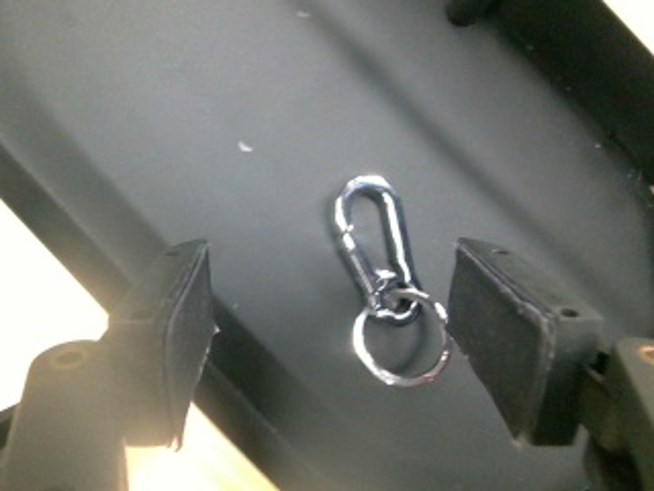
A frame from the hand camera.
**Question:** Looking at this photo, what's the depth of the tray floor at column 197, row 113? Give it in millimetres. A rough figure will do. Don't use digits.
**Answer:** One hundred forty-two millimetres

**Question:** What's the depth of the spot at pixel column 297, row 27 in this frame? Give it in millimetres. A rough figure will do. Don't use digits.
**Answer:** One hundred forty-six millimetres

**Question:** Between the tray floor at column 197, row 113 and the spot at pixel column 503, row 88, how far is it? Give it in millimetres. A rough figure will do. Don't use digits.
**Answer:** One hundred three millimetres

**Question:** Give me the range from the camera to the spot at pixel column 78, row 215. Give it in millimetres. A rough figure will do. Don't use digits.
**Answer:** One hundred thirty-eight millimetres

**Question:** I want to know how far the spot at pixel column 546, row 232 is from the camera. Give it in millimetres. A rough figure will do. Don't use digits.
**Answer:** One hundred fifty-six millimetres

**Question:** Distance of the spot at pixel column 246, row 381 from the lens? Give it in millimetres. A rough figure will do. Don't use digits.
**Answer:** One hundred forty-four millimetres

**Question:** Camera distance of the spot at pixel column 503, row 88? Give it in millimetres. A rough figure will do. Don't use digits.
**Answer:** One hundred fifty-four millimetres

